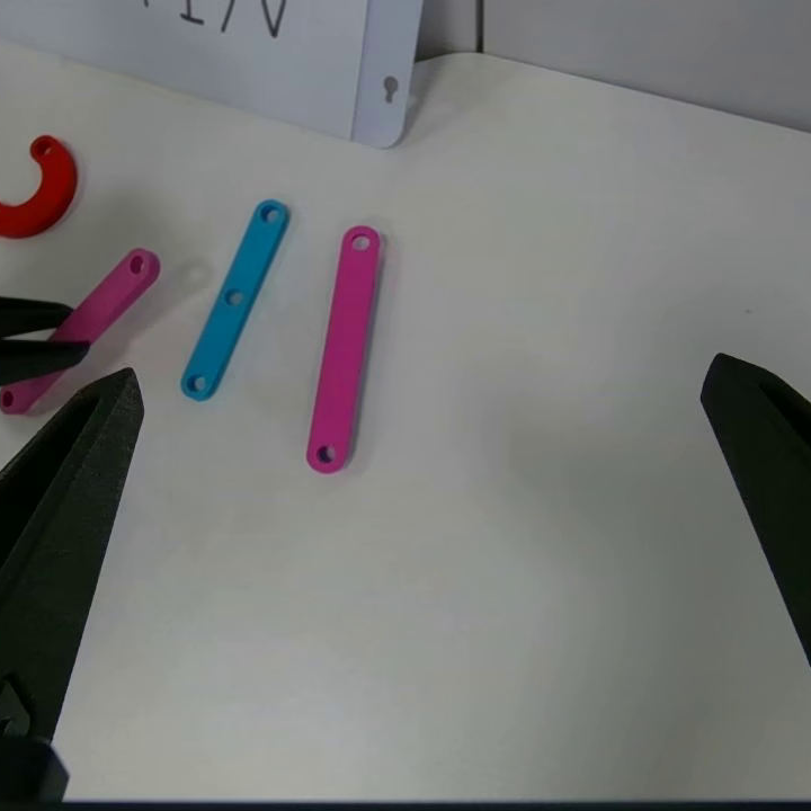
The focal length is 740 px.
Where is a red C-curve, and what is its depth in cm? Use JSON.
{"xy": [14, 221], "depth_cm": 43.2}
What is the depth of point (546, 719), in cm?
33.1
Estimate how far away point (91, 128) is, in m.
0.448
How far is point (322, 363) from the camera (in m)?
0.389
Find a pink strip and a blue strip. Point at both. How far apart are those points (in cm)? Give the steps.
Pink strip: pixel (354, 294), depth ≈ 38.3 cm
Blue strip: pixel (268, 217), depth ≈ 41.4 cm
Offset across the image ≈ 6.9 cm
Depth offset = 41.4 - 38.3 = 3.1 cm
Total distance = √(offset across the image² + depth offset²) = √(6.9² + 3.1²) = 7.6 cm
